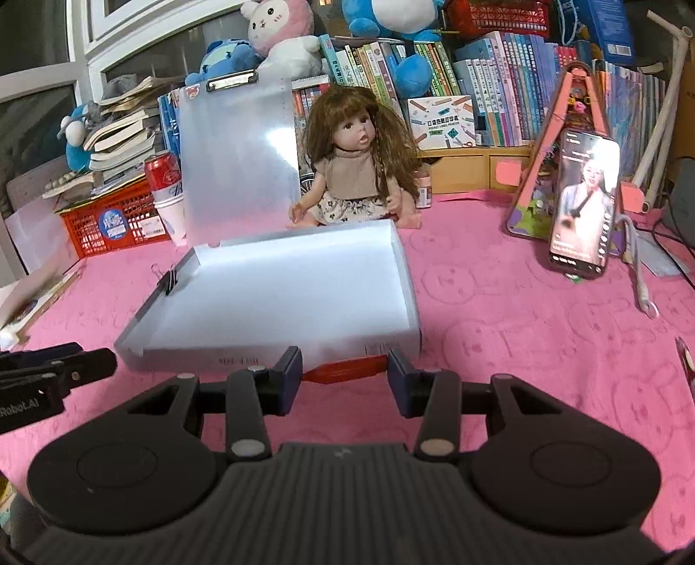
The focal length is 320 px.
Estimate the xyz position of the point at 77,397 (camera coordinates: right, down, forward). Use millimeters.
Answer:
(-298, 135, 250)

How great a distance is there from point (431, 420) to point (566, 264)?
341 mm

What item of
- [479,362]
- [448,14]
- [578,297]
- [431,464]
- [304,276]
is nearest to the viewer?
[431,464]

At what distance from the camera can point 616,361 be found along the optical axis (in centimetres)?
20.2

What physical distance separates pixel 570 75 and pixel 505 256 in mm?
250

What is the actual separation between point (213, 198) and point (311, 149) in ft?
0.655

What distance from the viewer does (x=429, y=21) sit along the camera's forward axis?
48.3cm

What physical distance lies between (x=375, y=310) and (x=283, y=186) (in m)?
0.315

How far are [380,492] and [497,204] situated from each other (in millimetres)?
566

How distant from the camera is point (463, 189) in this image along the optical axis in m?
0.556

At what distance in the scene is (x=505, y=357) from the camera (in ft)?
0.794

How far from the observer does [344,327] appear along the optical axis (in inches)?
12.01

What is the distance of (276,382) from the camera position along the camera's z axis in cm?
9.5

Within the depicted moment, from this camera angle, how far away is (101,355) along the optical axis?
5.73 inches

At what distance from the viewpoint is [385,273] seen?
1.229 feet

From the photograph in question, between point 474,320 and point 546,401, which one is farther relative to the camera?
point 474,320

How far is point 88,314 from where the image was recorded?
0.403 meters

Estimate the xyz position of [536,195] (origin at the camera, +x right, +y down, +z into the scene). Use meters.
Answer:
(0.256, -0.108, 0.367)

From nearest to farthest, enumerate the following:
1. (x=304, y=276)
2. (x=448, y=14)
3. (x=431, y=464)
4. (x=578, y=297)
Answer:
(x=431, y=464) < (x=578, y=297) < (x=304, y=276) < (x=448, y=14)

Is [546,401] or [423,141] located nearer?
[546,401]

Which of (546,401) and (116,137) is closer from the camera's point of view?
(546,401)

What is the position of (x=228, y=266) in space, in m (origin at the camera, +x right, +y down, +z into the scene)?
(-0.168, -0.016, 0.450)

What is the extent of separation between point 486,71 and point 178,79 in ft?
1.981
